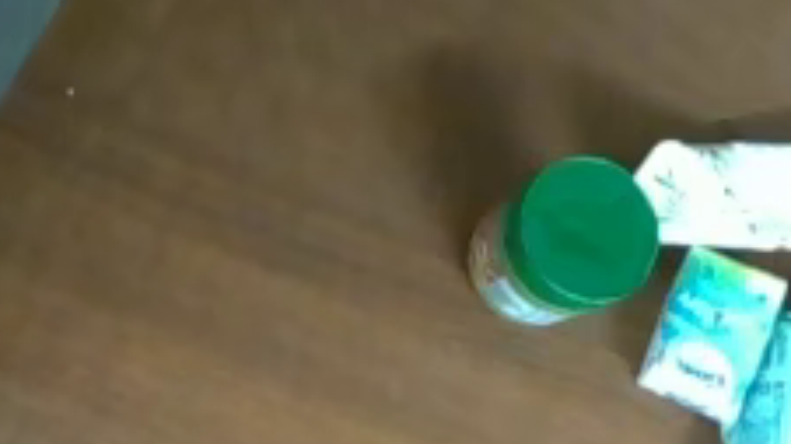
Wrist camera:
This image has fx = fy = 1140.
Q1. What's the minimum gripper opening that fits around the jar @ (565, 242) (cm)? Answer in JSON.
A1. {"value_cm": 6.1}

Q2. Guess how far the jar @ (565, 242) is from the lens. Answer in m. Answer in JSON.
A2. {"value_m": 0.501}

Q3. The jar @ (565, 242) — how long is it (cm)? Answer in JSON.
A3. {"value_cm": 9.1}

